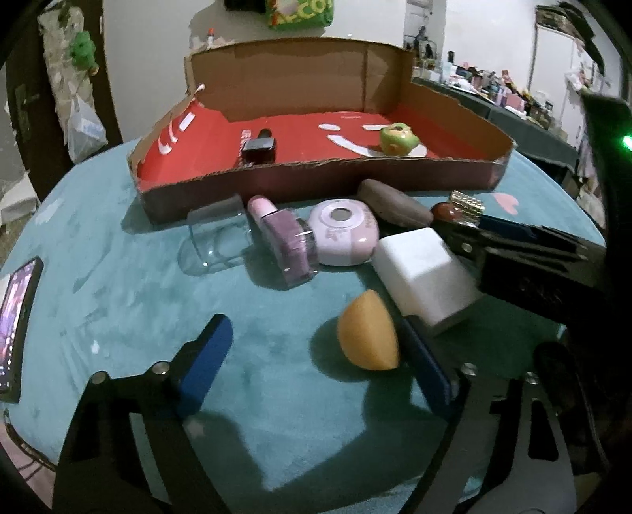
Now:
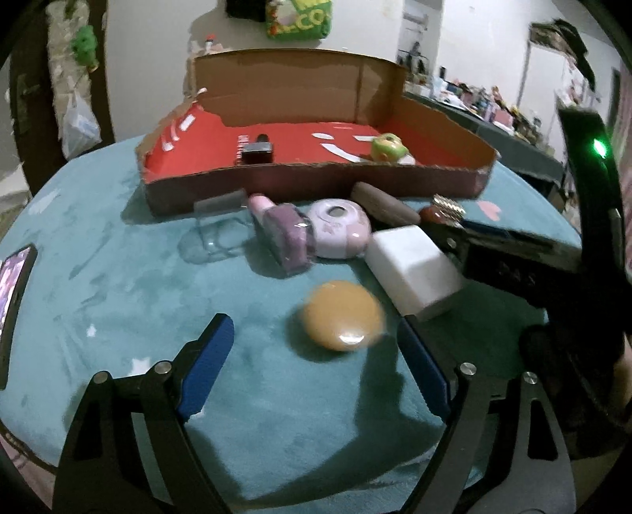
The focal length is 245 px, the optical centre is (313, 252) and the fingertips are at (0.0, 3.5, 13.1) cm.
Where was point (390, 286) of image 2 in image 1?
[398, 294]
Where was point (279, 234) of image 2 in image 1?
[277, 244]
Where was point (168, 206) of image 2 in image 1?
[166, 214]
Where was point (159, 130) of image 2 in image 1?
[154, 134]
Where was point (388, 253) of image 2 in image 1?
[397, 259]
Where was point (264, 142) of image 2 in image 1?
[266, 137]
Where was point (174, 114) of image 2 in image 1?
[170, 115]
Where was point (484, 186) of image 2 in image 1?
[500, 177]
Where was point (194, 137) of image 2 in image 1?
[194, 136]
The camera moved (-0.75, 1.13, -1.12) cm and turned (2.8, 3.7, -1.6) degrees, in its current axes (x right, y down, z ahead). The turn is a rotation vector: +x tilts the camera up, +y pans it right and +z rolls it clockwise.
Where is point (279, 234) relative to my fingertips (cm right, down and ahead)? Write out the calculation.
Match in image 1: (277, 244)
Lens distortion: small
Without the rotation = (277, 244) rotated by (-2.8, -3.7, 1.6) degrees = (261, 255)
Shift in y = 255 − 234 = 21 px
Pixels from centre = 255 − 252 = 3 px
Depth = (focal length × move down − pixels from centre × move ahead) ÷ shift = (245 × 1.13 − 3 × (-1.12)) ÷ 21 = (276.85 − (-3.36)) ÷ 21 = 280.21 ÷ 21 = 13.3 cm
Right of the camera = (x − centre x) × depth ÷ focal length = (279 − 313) × 13.3 ÷ 245 = -1.8 cm
Down from the camera = (y − centre y) × depth ÷ focal length = (234 − 252) × 13.3 ÷ 245 = -1.0 cm
Offset = (right, down, depth) − fingertips = (-1.8, -1.0, 13.3) − (0.0, 3.5, 13.1) = (-1.8, -4.5, 0.2) cm
Between the fingers? no
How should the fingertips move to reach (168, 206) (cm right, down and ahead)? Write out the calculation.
Match in image 1: (166, 214)
Lens distortion: large, but it has little effect on this depth
Without the rotation = (166, 214) rotated by (-2.8, -3.7, 1.6) degrees = (146, 220)
Shift in x = 146 − 168 = -22 px
Pixels from centre = 146 − 313 = -167 px
Depth = (focal length × move right − pixels from centre × move ahead) ÷ shift = (245 × (-0.75) − (-167) × (-1.12)) ÷ (-22) = (-183.75 − 187.04) ÷ (-22) = -370.79 ÷ (-22) = 16.9 cm
Right of the camera ≈ -11.6 cm
Down from the camera ≈ -3.6 cm
Offset = (right, down, depth) − fingertips = (-11.6, -3.6, 16.9) − (0.0, 3.5, 13.1) = (-11.6, -7.1, 3.8) cm
Between the fingers? no
